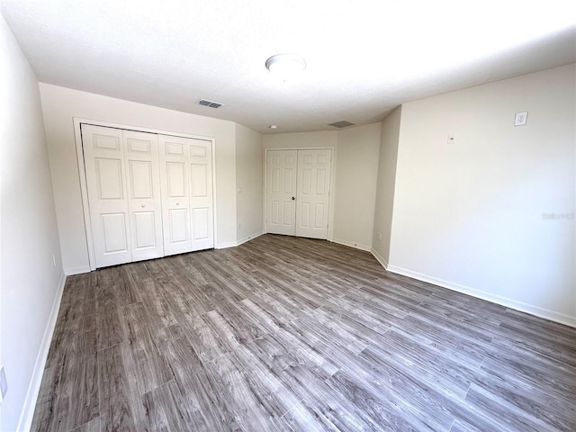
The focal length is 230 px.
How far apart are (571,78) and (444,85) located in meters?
0.98

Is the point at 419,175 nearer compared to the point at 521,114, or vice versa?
the point at 521,114

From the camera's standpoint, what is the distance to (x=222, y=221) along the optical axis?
4.50 m

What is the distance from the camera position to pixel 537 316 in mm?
2391

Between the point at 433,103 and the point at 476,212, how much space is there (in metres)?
1.45

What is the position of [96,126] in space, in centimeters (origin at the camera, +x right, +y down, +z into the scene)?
(-256, -120, 311)

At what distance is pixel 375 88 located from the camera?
269cm

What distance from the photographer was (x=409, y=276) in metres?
3.34

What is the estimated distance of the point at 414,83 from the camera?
2.54 m

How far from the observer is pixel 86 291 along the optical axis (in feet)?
8.91

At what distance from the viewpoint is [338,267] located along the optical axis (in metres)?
3.67

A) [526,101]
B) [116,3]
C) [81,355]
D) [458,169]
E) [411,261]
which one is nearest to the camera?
[116,3]

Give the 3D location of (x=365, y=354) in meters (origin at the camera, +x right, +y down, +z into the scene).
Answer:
(0.62, 1.10, 1.85)

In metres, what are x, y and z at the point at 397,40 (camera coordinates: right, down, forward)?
(0.84, -1.34, 1.78)

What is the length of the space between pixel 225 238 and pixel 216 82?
2.81 m

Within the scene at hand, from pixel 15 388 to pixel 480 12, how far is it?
3431 millimetres

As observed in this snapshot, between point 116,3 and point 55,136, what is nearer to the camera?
point 116,3

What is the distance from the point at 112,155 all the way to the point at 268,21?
9.60 ft

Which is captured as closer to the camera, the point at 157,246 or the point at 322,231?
the point at 157,246

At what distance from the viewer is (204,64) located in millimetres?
2172

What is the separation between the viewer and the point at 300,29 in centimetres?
165

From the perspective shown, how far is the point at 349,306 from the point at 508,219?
1.96 meters

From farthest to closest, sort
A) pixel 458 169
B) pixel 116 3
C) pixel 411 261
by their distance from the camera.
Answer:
pixel 411 261
pixel 458 169
pixel 116 3
